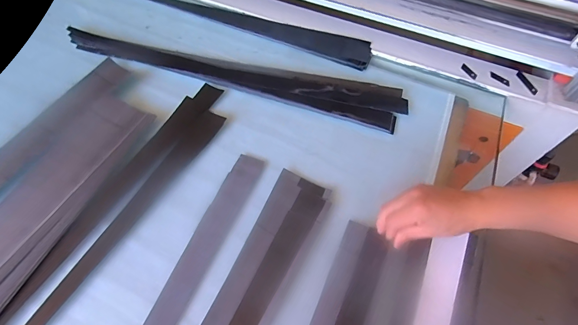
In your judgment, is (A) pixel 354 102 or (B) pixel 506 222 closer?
(B) pixel 506 222

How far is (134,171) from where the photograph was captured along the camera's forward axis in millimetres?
592

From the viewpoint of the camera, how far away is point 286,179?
22.29 inches

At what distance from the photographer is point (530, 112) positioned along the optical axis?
713 mm

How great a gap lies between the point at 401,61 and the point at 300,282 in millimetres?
533

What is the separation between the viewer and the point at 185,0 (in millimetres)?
869

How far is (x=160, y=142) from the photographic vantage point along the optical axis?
62.1 centimetres

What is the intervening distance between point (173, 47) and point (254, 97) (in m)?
0.276

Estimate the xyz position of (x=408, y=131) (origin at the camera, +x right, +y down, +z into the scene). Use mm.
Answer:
(236, -61, 643)

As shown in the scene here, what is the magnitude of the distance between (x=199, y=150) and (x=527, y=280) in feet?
4.550

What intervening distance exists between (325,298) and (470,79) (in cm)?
56.5

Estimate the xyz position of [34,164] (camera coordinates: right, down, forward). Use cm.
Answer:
(-45.5, 0.3, 58.1)

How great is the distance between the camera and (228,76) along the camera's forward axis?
2.318 feet

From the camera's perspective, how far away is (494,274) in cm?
131.9

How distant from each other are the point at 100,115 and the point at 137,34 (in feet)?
0.890

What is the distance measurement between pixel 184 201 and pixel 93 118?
27.1cm

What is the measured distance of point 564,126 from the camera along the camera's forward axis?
0.708 meters

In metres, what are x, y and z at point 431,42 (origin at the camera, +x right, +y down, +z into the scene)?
(0.323, -0.273, 0.738)

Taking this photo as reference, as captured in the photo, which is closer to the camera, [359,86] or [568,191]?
[568,191]

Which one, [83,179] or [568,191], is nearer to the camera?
[568,191]

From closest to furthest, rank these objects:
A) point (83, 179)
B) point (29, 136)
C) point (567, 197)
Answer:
point (567, 197)
point (83, 179)
point (29, 136)

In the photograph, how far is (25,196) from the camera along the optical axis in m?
0.542

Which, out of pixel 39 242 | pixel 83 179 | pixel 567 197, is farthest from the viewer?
pixel 83 179
